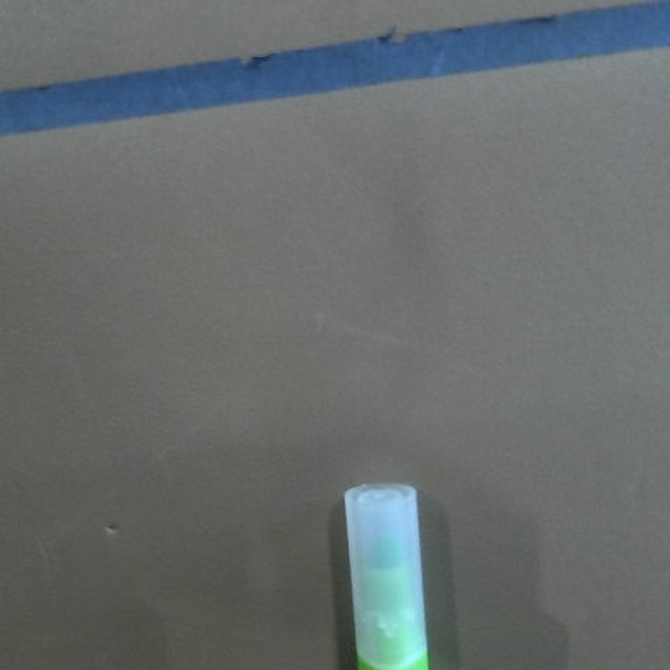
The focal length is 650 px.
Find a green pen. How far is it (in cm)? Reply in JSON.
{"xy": [381, 510], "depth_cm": 13.9}
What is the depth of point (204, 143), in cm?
14.6
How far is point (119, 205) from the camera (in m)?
0.147
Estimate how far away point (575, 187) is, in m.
0.144
